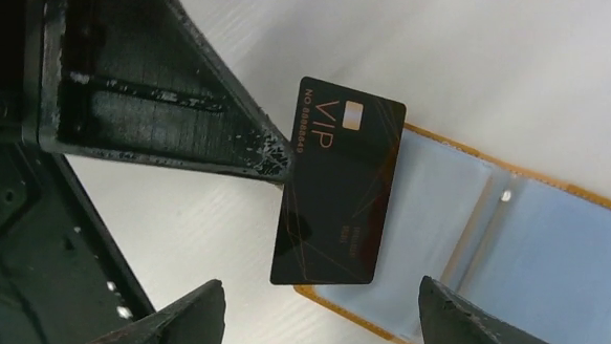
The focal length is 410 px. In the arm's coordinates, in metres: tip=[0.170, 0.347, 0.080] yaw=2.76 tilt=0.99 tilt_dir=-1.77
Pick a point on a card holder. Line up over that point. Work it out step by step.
Card holder: at (565, 263)
Going straight down, the gripper lands at: (349, 284)
Error right in the image ≈ 0.096 m
Error up in the image ≈ 0.011 m
Image right, in the arm's axes = (cos(yaw), sin(yaw)) = (cos(2.76), sin(2.76)) = (-0.928, 0.372)
Image up, in the arm's axes = (-sin(yaw), cos(yaw)) = (-0.372, -0.928)
Move = error right × image right + error up × image up = 0.096 × (-0.928, 0.372) + 0.011 × (-0.372, -0.928) = (-0.093, 0.026) m
Target = tip + move = (0.170, 0.347) + (-0.093, 0.026) = (0.077, 0.373) m
Distance to move = √((-0.093)² + 0.026²) = 0.097 m
Lined up to begin with (within 0.02 m)? 0.097 ≥ 0.02, so no
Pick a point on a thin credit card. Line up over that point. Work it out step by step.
Thin credit card: at (346, 137)
Going straight down, the gripper lands at: (349, 284)
Error right in the image ≈ 0.004 m
Error up in the image ≈ 0.063 m
Image right, in the arm's axes = (cos(yaw), sin(yaw)) = (cos(2.76), sin(2.76)) = (-0.928, 0.372)
Image up, in the arm's axes = (-sin(yaw), cos(yaw)) = (-0.372, -0.928)
Move = error right × image right + error up × image up = 0.004 × (-0.928, 0.372) + 0.063 × (-0.372, -0.928) = (-0.027, -0.057) m
Target = tip + move = (0.170, 0.347) + (-0.027, -0.057) = (0.143, 0.290) m
Distance to move = √((-0.027)² + (-0.057)²) = 0.063 m
Lined up to begin with (within 0.02 m)? 0.063 ≥ 0.02, so no
